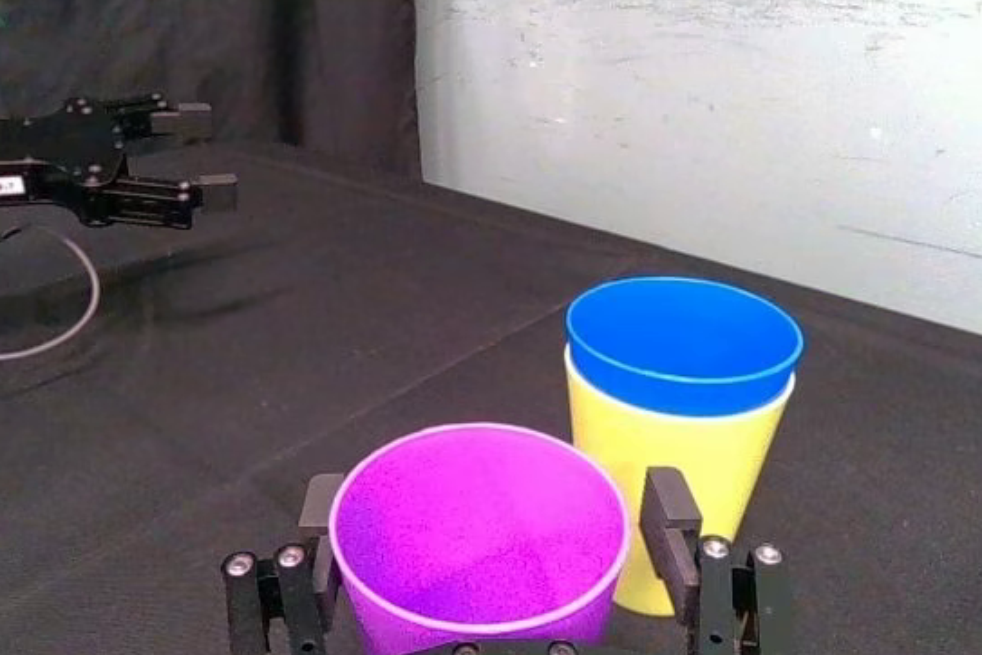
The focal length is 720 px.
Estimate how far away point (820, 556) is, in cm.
24.3
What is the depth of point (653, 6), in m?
0.726
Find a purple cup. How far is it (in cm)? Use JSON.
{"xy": [481, 529], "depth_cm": 19.5}
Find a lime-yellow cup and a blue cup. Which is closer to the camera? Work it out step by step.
Lime-yellow cup: at (718, 453), depth ~ 18.3 cm
Blue cup: at (670, 344), depth ~ 23.4 cm
Depths: 18.3 < 23.4
Closer to the camera: lime-yellow cup
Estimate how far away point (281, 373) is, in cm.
36.6
